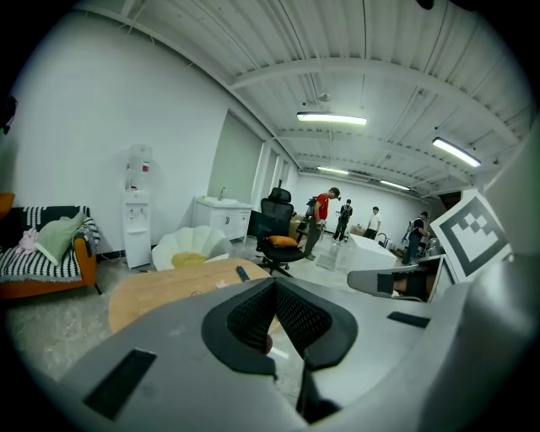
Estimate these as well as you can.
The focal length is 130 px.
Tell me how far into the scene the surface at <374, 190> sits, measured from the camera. 408.7 centimeters
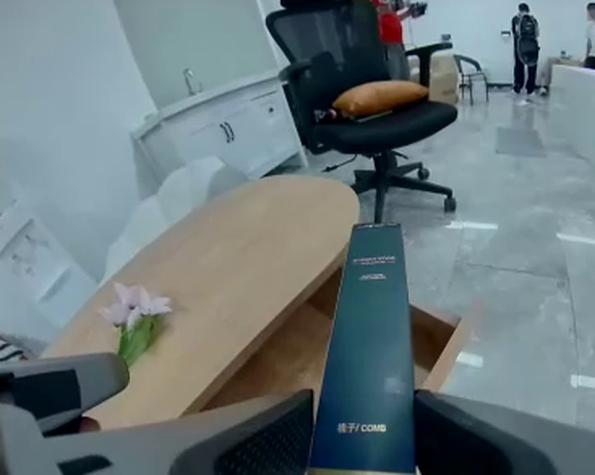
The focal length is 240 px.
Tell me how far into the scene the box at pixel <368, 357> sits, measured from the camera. 9.4 centimeters
